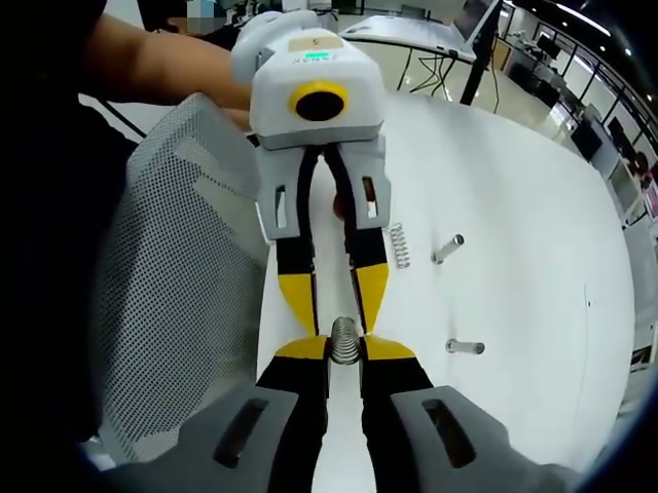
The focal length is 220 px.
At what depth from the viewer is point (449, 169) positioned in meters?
0.29

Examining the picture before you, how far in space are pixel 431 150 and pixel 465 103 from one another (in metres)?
0.36

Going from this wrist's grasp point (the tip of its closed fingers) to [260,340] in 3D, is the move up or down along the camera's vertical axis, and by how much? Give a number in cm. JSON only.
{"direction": "down", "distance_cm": 4.4}

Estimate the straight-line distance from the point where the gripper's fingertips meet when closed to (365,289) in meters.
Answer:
0.04

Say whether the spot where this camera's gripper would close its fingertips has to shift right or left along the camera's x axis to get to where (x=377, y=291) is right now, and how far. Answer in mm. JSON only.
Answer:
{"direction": "right", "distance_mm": 21}

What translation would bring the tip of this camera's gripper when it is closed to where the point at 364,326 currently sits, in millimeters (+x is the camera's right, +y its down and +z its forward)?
(14, -8, 7)

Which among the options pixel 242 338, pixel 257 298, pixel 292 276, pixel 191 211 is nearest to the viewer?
pixel 292 276

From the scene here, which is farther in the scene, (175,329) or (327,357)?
(175,329)

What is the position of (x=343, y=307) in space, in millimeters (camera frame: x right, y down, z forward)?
(7, 67, 221)

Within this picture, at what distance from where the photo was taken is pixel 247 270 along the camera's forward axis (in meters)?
0.26

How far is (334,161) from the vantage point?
0.454 ft

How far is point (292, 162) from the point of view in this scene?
125 mm

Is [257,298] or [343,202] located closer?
[343,202]

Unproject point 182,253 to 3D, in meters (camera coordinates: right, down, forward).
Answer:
(-0.146, 0.009, 0.168)

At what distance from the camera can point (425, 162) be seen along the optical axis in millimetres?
299

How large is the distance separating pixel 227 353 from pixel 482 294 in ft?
1.01

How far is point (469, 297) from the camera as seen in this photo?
217 millimetres

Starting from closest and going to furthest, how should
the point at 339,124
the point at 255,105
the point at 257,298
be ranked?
the point at 255,105
the point at 339,124
the point at 257,298

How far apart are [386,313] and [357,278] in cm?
10.8

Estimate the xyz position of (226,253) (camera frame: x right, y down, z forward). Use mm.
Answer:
(-125, 11, 225)

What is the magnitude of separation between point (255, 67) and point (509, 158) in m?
0.46

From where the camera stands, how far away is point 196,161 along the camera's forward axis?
6.92 inches

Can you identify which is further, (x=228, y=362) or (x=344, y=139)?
(x=228, y=362)

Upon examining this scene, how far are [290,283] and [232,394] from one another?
8.1cm

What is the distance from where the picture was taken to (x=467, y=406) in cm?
4.2

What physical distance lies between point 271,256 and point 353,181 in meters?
0.16

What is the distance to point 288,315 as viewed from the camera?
0.22 metres
